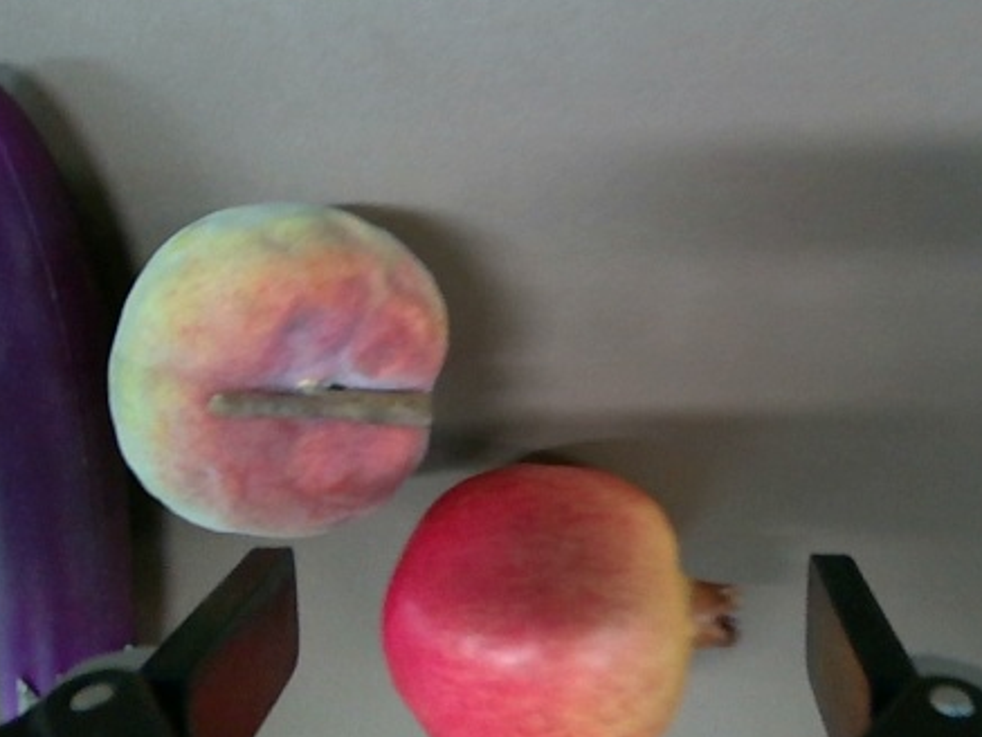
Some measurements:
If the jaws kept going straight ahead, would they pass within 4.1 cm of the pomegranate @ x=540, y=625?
yes
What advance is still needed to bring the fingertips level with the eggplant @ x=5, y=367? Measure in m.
0.066 m
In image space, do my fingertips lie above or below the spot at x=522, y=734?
above
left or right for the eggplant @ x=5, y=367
left
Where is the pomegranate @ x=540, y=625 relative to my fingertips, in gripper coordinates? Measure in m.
0.006 m left / 0.023 m down / 0.022 m forward
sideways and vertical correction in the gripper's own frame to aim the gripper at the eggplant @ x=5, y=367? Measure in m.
0.148 m left / 0.024 m up
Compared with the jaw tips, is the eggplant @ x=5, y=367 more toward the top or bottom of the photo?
top
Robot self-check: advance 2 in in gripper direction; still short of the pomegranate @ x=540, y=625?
no
